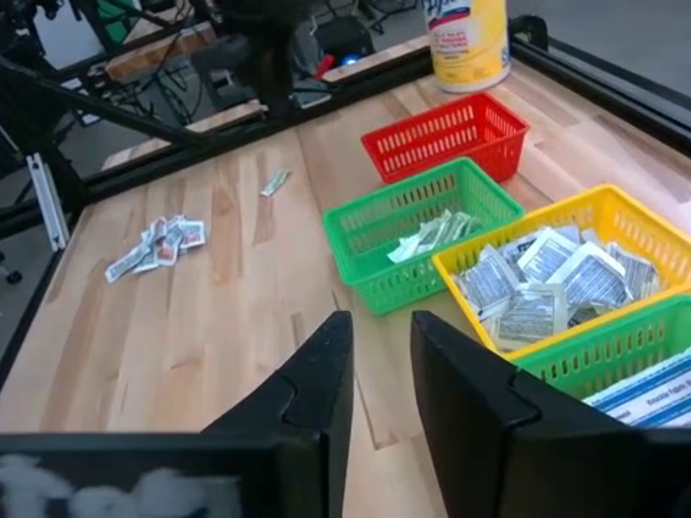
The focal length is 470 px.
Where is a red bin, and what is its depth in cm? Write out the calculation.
Location: (470, 128)
Edges: (362, 139), (523, 136)
Size in the image = √((523 − 362)² + (139 − 136)²) = 161 px
Actual size ≈ 17.5 cm
Distance = focal length × actual size ÷ size in the image = 470 × 17.5 ÷ 161 = 51.1 cm
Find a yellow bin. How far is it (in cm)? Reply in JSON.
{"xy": [603, 210], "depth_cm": 36.4}
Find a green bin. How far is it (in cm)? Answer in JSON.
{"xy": [383, 216], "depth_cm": 45.8}
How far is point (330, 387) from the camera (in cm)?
7.0
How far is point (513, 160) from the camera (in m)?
0.477
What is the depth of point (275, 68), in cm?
52.1
